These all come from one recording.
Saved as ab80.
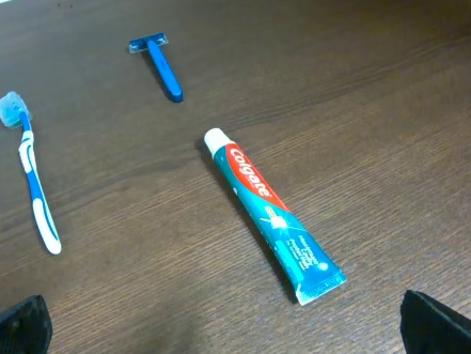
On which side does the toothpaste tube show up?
Right.
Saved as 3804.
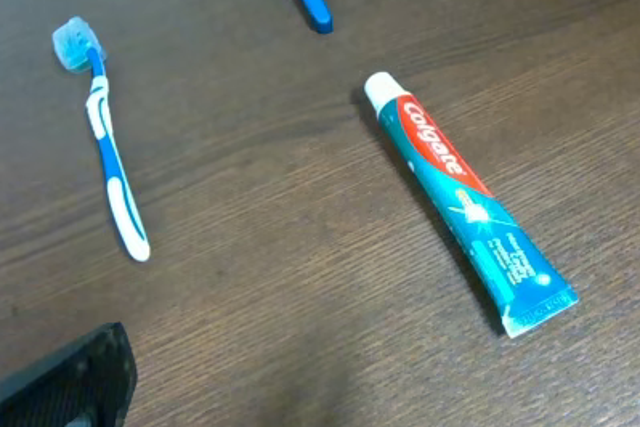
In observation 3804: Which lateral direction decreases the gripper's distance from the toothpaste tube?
Right.
